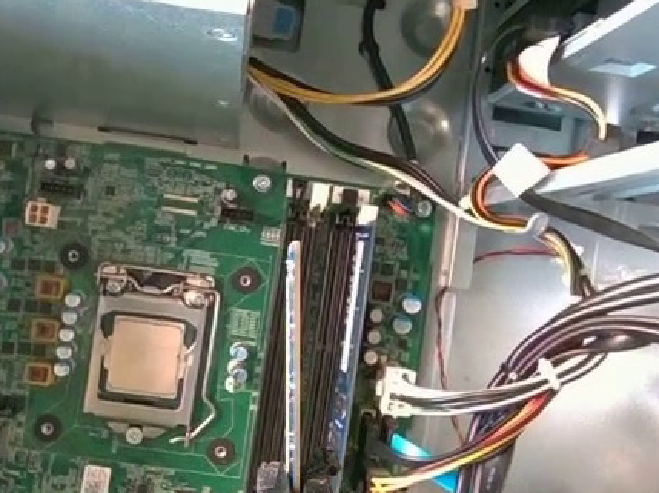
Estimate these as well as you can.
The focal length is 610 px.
(1) I need the width of the CPU socket. Tell me briefly.
Solution: 5.0 centimeters or so.
(2) What depth would a depth sensor at the camera report for the CPU socket? Tell me briefly.
Solution: Around 26.2 centimeters.
